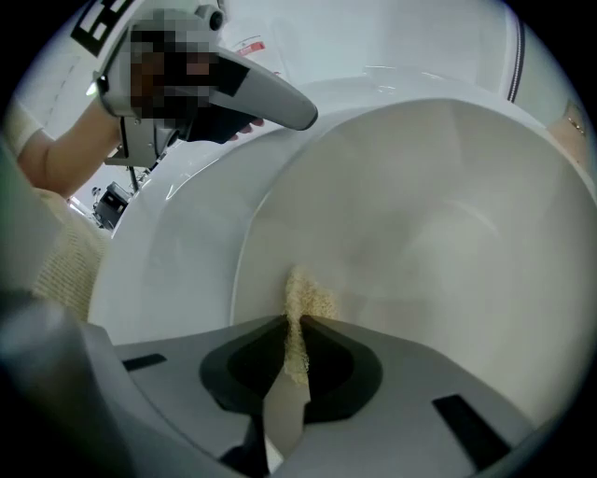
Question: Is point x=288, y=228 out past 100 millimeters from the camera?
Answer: Yes.

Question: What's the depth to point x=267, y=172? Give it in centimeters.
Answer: 13.8 centimeters.

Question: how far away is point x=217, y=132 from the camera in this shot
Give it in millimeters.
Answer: 101 millimeters.

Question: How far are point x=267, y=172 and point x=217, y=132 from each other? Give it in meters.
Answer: 0.063 meters.

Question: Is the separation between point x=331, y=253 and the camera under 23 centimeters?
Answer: Yes.

